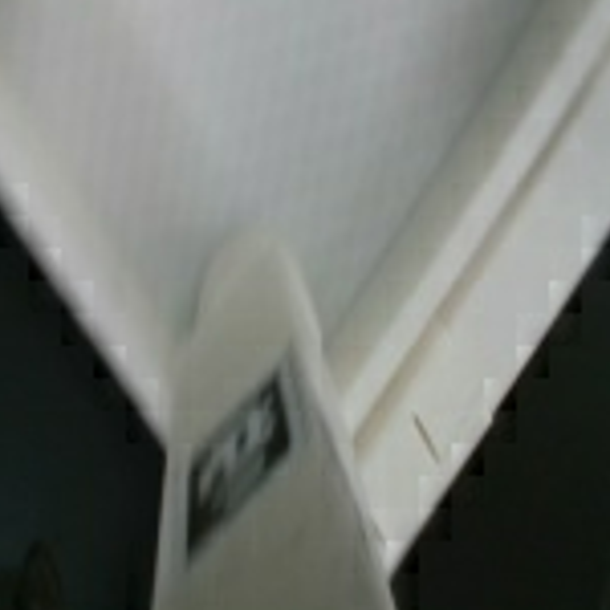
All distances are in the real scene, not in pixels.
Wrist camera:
Q: Can you measure the point at (583, 331) to the point at (502, 10)?
A: approx. 67 millimetres
Q: How far does the point at (363, 95) lie from the point of view of this shot?
A: approx. 182 millimetres
Q: Are the camera and the point at (583, 331) more than 80 millimetres apart?
A: yes
Q: what is distance of the point at (298, 197) to the camera
A: approx. 185 millimetres
Q: Judging from the image, how far is the point at (323, 298) from the point at (282, 75)?
A: approx. 39 millimetres
Q: Depth check: is the point at (38, 229) in front of the point at (323, 298) from the camera's point of view?
A: yes
Q: Kindly provide the distance between the point at (298, 197) and the point at (363, 95).
A: approx. 25 millimetres
